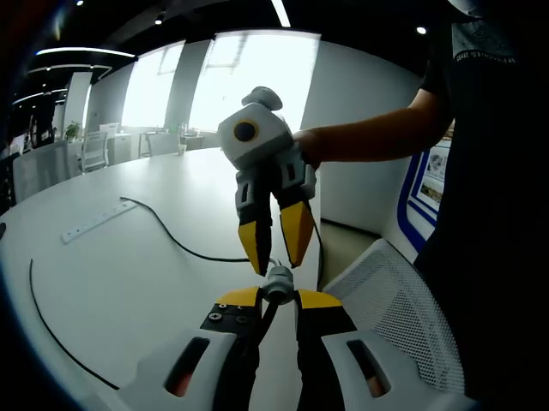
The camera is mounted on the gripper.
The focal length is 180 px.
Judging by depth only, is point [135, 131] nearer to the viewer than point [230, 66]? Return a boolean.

False

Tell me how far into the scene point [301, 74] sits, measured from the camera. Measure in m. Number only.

1.94

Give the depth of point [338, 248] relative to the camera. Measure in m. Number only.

2.04

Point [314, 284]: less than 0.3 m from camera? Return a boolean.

False

